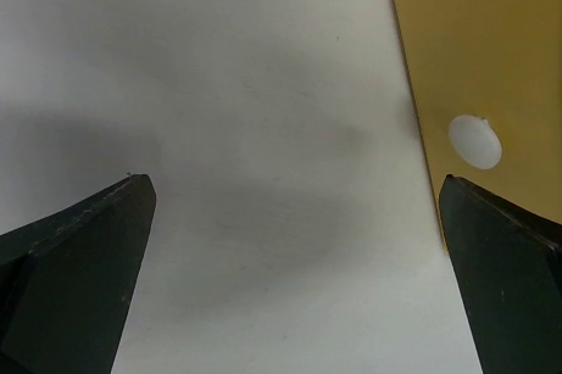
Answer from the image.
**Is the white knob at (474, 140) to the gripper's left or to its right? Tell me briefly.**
Horizontally, the white knob at (474, 140) is offset from the gripper to the right.

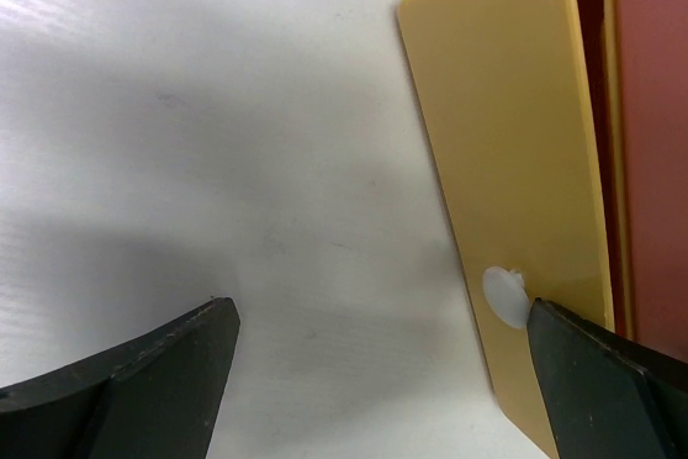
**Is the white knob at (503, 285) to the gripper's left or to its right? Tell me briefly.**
Horizontally, the white knob at (503, 285) is offset from the gripper to the right.

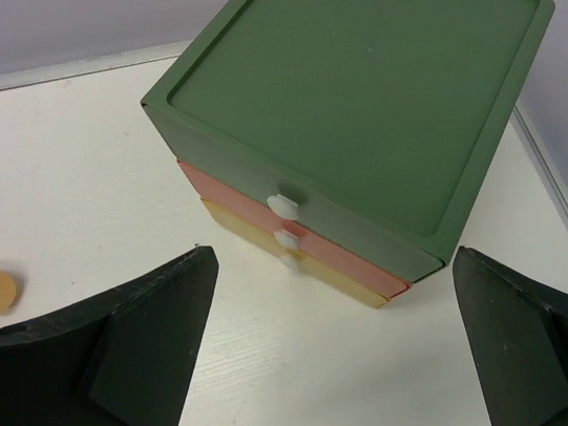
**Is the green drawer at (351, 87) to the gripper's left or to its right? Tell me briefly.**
Horizontally, the green drawer at (351, 87) is offset from the gripper to the right.

